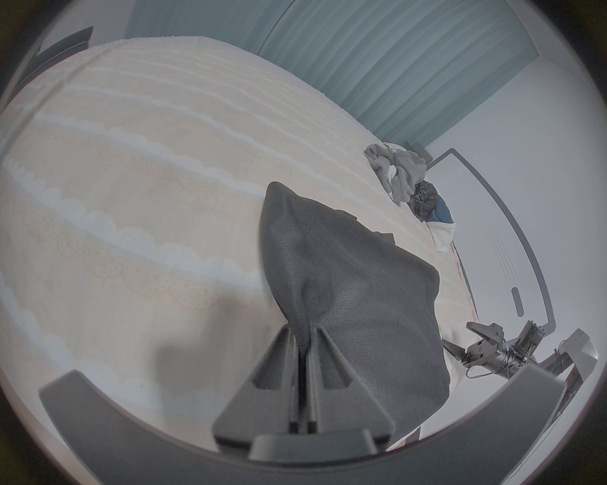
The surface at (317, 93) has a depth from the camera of 0.67m.
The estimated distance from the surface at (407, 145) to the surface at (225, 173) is 1.92m.
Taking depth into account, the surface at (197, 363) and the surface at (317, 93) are 1.05m apart.
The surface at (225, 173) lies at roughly 0.12m from the camera.
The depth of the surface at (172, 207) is 0.09m.
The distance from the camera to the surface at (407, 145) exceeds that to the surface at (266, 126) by 1.14m.
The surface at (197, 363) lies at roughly 0.06m from the camera.
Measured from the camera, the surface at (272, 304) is 0.10m away.
